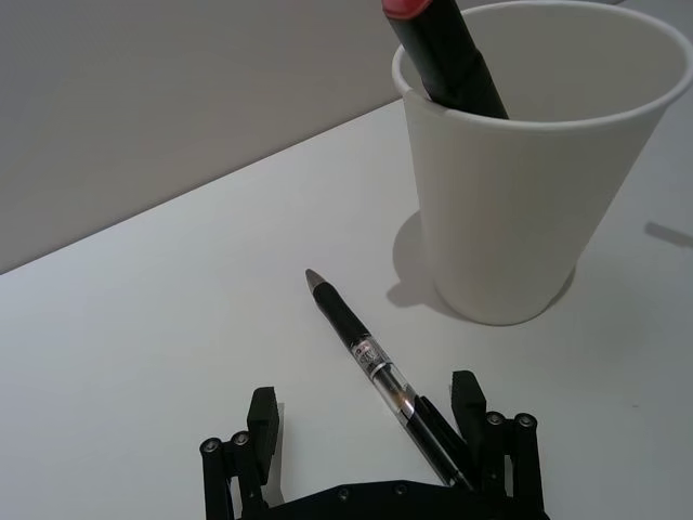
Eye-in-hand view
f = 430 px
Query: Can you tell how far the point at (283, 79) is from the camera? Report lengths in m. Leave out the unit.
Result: 0.286
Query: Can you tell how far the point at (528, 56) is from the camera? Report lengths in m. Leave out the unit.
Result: 0.170
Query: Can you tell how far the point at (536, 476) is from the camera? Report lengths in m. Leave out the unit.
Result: 0.137
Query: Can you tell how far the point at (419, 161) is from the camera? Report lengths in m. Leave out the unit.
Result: 0.152
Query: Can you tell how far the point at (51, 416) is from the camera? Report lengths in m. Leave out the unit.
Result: 0.195
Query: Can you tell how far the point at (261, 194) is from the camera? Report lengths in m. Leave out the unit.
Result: 0.283
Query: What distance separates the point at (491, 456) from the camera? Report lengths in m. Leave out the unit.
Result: 0.143
